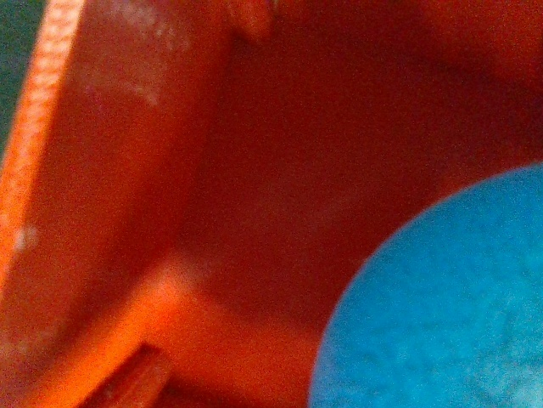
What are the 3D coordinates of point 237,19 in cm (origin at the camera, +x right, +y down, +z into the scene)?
(-0.8, -4.1, 11.4)

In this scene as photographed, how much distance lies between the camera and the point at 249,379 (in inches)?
5.04

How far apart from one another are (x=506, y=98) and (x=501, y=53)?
0.63 inches

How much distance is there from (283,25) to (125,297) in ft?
0.243

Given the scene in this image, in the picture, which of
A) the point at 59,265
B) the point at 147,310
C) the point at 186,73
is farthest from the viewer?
the point at 147,310

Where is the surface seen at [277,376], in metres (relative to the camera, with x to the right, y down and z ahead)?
(0.001, 0.042, 0.128)

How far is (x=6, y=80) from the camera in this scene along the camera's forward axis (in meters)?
0.132

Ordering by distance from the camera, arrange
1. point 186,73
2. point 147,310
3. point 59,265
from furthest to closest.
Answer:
point 147,310 > point 186,73 > point 59,265

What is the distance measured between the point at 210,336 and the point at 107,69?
8.4 centimetres

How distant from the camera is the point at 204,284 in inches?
5.05

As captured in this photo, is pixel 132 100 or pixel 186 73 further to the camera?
pixel 186 73

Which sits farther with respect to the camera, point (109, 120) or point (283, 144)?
point (283, 144)

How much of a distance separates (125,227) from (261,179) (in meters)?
0.050

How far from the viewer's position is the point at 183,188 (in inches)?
4.73

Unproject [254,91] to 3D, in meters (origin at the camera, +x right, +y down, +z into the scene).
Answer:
(-0.005, -0.028, 0.128)

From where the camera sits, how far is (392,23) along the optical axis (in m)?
0.113

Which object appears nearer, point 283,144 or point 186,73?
point 186,73

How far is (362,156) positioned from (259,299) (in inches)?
1.72

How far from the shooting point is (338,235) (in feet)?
0.418

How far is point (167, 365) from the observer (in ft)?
0.411

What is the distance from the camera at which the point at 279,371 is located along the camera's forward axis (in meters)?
0.128

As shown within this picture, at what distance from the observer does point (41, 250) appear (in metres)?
0.056
